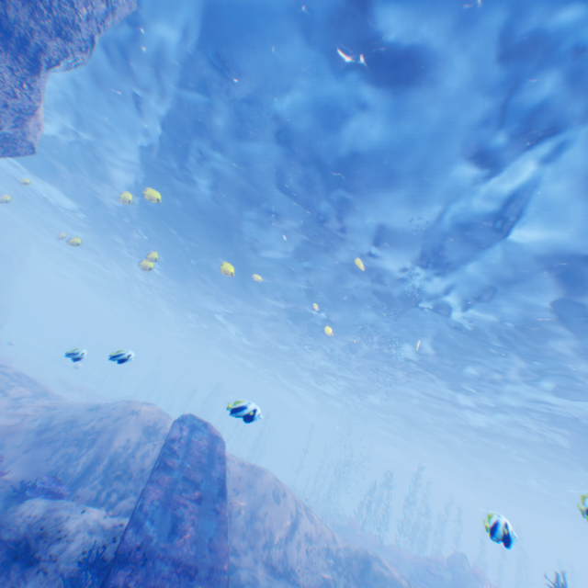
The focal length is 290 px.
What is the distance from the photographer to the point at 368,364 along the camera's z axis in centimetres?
2420

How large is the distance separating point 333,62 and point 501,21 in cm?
359

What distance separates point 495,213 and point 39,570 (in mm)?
13953

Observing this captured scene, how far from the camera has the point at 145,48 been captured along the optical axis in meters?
9.49

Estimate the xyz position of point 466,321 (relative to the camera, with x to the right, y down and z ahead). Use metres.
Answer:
(8.16, 1.28, 13.93)

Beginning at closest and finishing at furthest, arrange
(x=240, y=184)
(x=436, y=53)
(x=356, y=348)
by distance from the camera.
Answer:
(x=436, y=53) < (x=240, y=184) < (x=356, y=348)

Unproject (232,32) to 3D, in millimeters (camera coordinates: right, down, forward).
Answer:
(-1659, -7099, 7984)

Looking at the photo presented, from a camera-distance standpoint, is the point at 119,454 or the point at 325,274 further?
the point at 325,274

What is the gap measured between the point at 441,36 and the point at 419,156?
9.12ft

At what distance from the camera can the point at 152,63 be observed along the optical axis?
9.84m

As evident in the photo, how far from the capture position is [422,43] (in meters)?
6.50

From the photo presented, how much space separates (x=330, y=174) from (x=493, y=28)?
212 inches

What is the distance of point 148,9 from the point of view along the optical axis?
27.7ft

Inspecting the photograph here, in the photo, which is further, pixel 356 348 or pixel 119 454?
pixel 356 348

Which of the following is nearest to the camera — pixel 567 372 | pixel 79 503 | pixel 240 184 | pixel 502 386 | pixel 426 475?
pixel 79 503

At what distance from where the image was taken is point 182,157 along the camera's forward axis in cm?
1310

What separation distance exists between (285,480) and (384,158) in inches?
2143

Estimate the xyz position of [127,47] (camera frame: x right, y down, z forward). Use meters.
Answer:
(-5.53, -8.18, 9.75)

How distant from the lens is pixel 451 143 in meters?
7.90

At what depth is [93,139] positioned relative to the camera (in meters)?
14.9

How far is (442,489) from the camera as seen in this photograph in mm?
74125

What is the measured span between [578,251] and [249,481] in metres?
13.0

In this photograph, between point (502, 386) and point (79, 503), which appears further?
point (502, 386)
